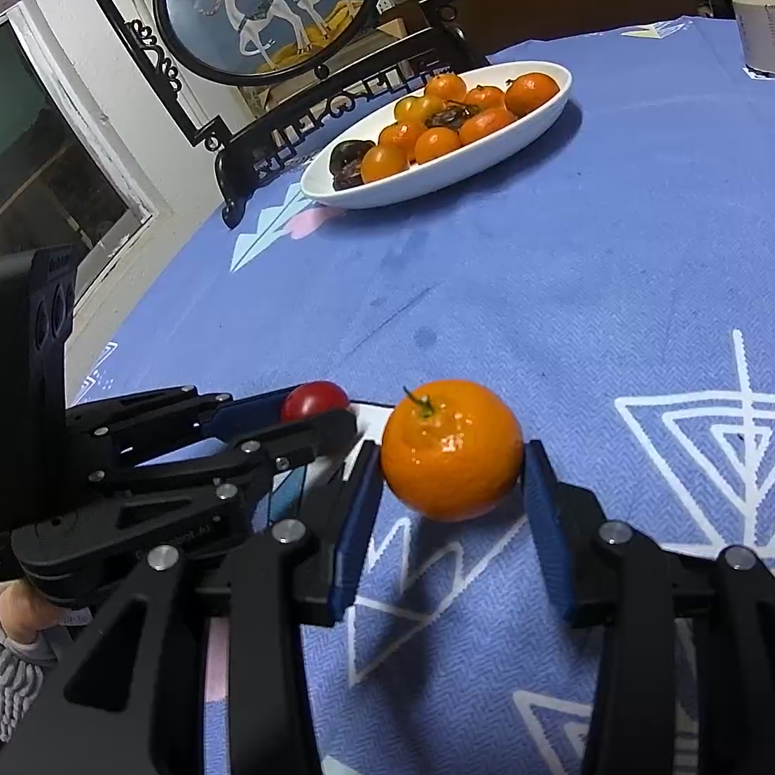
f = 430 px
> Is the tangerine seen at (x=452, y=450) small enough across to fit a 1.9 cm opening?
no
